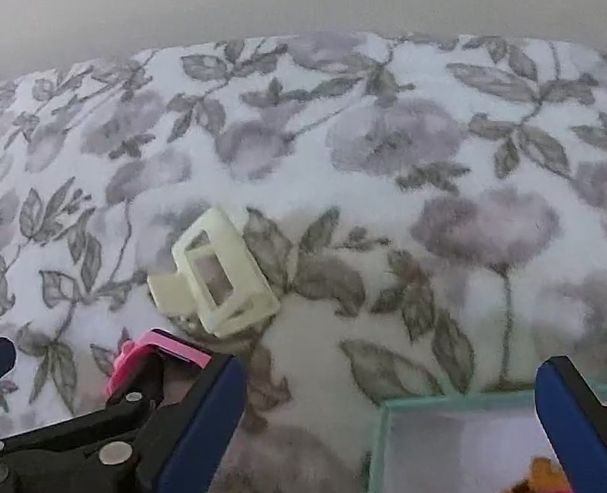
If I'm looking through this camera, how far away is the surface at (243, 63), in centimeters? Roughly 32.7 centimeters.
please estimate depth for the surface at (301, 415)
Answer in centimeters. I'd say 19.0 centimeters.
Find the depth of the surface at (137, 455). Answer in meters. Around 0.075 meters.
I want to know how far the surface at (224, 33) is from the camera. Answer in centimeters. Depth: 36.9 centimeters.
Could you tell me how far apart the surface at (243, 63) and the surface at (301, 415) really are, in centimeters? Around 25.2 centimeters.
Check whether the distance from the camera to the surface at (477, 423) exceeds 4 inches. Yes
